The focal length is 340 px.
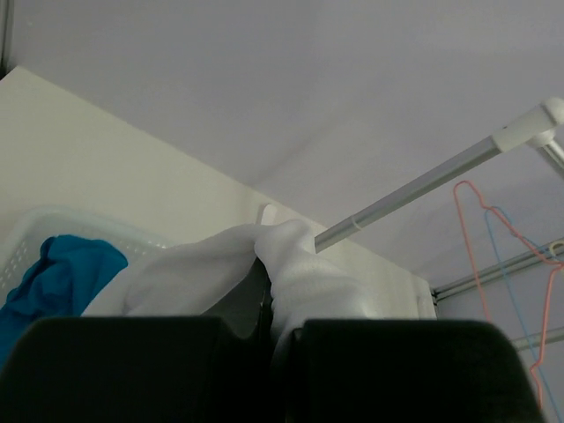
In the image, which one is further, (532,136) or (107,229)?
(107,229)

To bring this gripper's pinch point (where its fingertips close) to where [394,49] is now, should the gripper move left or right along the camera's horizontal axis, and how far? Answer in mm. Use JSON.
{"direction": "right", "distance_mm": 169}

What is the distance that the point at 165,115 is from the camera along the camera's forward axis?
2.038 ft

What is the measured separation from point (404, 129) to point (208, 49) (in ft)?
1.196

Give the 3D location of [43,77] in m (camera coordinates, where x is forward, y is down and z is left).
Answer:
(0.571, -0.231, 0.403)

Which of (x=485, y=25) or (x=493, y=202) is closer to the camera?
(x=485, y=25)

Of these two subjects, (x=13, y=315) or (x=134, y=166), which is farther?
(x=134, y=166)

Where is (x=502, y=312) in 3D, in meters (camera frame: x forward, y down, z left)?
(0.914, 0.263, -0.590)

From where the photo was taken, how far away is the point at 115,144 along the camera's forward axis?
596mm

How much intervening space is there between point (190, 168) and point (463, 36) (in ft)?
1.674

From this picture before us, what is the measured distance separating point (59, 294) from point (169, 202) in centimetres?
28.7

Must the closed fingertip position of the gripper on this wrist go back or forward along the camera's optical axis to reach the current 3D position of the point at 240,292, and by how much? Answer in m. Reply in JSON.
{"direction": "back", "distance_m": 0.053}

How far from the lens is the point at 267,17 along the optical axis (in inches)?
19.12

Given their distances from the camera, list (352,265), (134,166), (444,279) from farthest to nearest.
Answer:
(444,279)
(352,265)
(134,166)

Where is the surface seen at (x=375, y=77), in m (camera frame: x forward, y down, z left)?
(0.548, -0.221, -0.148)

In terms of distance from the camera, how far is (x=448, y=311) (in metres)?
1.042

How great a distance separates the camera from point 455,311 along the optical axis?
1.028 meters

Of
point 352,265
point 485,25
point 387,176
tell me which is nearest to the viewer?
point 485,25

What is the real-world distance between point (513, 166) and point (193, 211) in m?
0.632

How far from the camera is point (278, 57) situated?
20.87 inches

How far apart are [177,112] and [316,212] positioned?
1.248 feet

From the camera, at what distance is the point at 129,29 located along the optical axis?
0.506 m

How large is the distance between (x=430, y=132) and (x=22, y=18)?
67.9 centimetres

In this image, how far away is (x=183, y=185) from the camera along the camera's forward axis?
0.646 meters

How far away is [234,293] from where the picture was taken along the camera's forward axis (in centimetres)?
9.5

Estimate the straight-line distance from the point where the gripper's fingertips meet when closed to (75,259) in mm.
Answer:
304

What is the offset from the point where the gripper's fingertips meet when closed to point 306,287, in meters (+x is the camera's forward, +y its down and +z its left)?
(-0.051, 0.002, -0.008)
